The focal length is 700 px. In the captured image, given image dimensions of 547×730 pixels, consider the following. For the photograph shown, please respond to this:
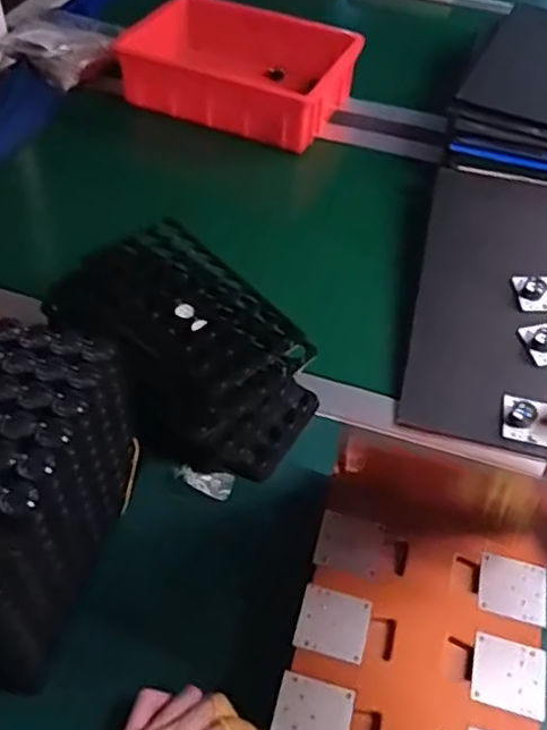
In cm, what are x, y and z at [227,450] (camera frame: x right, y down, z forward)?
(-3.8, 7.0, 58.5)

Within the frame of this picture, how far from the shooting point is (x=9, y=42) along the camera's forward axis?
3.297ft

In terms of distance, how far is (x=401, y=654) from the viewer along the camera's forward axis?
48.1 cm

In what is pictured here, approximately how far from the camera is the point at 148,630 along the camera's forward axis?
0.524 m

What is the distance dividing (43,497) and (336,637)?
21.8 centimetres

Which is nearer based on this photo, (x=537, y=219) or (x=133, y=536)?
(x=133, y=536)

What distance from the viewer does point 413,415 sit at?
24.93 inches

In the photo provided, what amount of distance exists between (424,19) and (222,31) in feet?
1.043

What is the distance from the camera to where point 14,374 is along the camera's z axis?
0.473m

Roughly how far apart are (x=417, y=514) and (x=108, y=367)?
0.858 ft

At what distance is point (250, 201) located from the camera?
3.272ft

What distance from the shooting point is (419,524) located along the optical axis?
1.792 ft

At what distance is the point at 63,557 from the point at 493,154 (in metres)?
0.651

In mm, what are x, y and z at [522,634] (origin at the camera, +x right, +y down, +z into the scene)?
(170, 183, 488)

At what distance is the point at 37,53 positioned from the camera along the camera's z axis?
988 mm

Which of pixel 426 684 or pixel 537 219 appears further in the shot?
pixel 537 219

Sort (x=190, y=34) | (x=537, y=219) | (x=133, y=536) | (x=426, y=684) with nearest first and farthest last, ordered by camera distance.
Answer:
(x=426, y=684), (x=133, y=536), (x=537, y=219), (x=190, y=34)

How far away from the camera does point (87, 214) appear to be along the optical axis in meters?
0.921

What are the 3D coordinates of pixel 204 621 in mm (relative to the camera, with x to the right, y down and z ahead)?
(-51, 191, 537)

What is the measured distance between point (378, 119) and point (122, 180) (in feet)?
1.180

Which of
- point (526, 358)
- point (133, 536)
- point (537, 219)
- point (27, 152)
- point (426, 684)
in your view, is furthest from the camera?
point (27, 152)

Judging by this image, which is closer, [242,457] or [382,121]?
[242,457]

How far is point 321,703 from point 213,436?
0.201 m
